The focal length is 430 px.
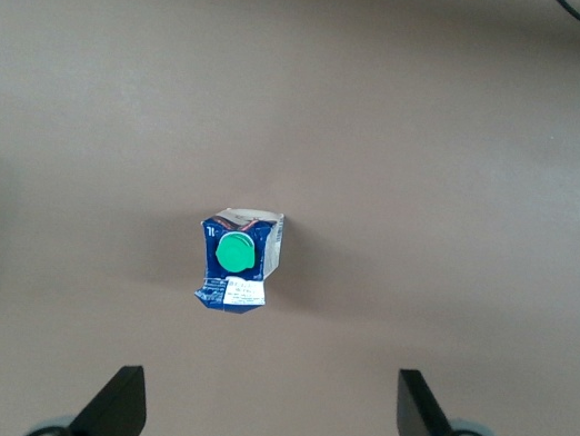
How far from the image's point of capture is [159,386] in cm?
58.2

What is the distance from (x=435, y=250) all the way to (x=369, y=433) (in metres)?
0.264

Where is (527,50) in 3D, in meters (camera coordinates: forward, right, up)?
(0.533, 0.300, 0.212)

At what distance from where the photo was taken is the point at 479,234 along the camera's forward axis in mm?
551

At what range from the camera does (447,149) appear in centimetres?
54.5

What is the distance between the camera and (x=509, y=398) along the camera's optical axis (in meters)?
0.566

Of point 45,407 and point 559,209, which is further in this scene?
point 45,407

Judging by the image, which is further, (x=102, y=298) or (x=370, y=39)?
(x=102, y=298)

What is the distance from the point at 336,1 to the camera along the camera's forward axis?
1.761 ft

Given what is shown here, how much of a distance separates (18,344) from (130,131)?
1.067 feet

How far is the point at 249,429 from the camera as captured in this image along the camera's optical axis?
1.909 ft

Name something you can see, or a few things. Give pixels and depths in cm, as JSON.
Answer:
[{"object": "milk", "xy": [237, 263], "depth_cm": 36.3}]

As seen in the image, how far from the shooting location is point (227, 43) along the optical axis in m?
0.545

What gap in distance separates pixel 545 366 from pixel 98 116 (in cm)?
67.5

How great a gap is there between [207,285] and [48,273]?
327mm

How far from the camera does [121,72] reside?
553 millimetres

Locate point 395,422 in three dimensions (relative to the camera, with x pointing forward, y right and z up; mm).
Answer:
(573, 143, -277)

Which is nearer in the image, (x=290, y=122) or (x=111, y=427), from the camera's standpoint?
(x=111, y=427)
